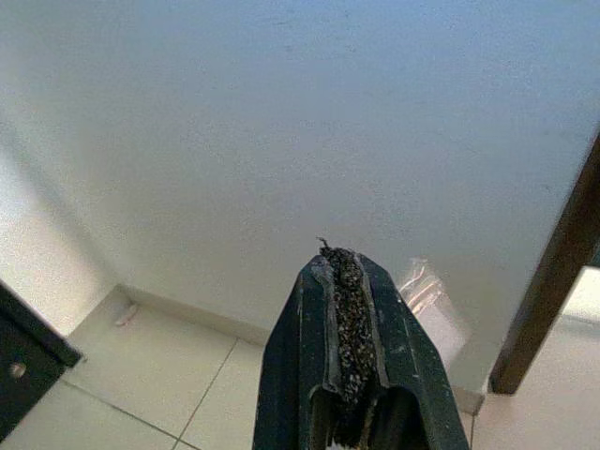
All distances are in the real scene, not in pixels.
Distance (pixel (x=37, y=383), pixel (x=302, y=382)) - 116.6 cm
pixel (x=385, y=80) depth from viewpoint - 35.3 cm
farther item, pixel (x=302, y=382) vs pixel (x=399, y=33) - pixel (x=399, y=33)
